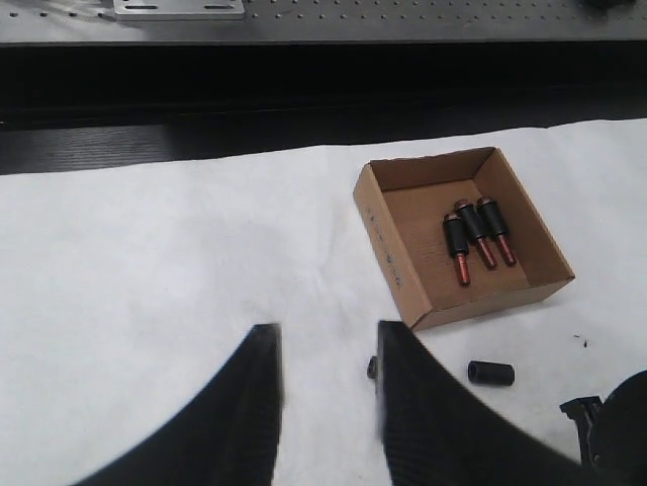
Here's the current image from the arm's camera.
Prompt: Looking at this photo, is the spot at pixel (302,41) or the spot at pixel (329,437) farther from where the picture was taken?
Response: It would be the spot at pixel (302,41).

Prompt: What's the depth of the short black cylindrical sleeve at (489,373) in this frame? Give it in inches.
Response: About 16.3 in from the camera.

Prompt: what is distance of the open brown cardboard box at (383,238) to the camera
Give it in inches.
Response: Around 17.7 in.

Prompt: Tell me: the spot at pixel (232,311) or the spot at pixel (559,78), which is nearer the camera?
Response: It looks like the spot at pixel (232,311) is nearer.

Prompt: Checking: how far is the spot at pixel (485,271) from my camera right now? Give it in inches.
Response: 19.1 in or so.

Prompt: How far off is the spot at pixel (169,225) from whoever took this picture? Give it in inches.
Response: It's about 17.4 in away.

